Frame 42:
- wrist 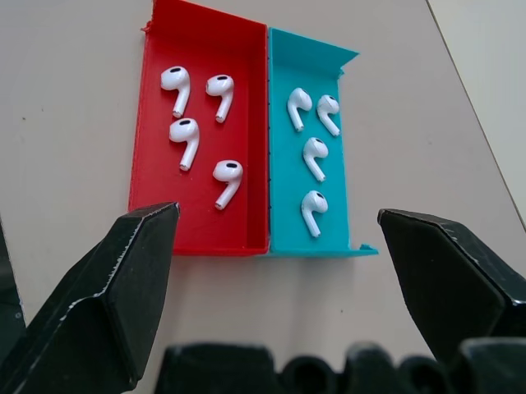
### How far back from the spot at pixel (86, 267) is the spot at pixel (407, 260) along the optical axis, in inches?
About 1.1 inches

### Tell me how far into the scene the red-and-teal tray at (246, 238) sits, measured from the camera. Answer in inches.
About 7.6 inches

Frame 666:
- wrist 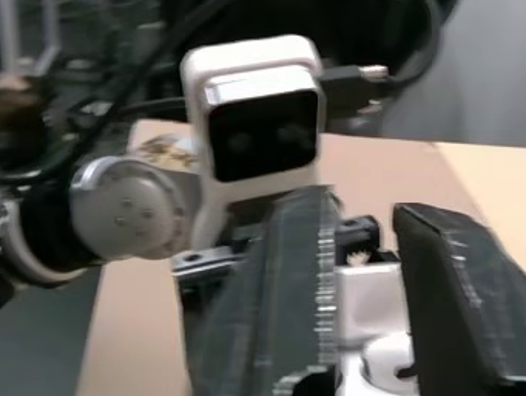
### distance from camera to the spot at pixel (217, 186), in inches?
About 8.8 inches

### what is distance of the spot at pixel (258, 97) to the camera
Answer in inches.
About 7.8 inches

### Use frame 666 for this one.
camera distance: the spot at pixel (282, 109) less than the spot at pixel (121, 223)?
Yes

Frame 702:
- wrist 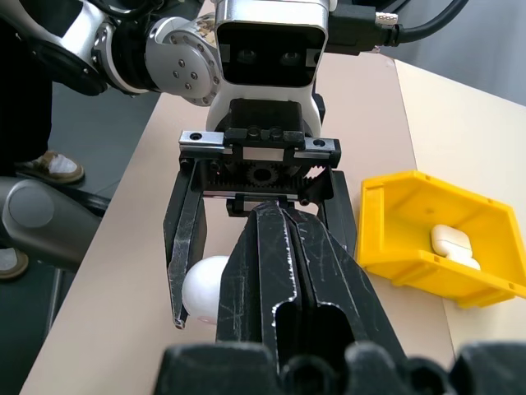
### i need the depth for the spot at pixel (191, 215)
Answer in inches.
About 5.2 inches

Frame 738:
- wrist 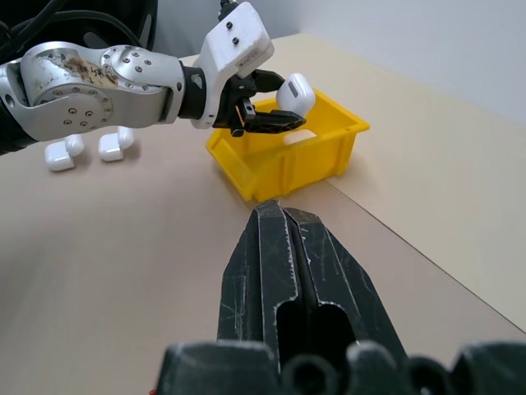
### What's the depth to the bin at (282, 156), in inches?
About 13.4 inches

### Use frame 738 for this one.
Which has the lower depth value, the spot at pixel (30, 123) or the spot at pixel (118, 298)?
The spot at pixel (30, 123)

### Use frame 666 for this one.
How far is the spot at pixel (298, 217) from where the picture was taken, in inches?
About 3.2 inches

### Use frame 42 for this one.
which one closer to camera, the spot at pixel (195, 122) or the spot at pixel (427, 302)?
The spot at pixel (427, 302)

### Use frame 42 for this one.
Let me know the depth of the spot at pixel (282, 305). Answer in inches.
About 7.7 inches

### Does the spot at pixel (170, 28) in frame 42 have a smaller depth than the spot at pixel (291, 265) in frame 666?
No

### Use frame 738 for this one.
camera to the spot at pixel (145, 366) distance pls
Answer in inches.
About 10.0 inches

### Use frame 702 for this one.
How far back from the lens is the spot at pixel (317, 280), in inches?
About 2.5 inches

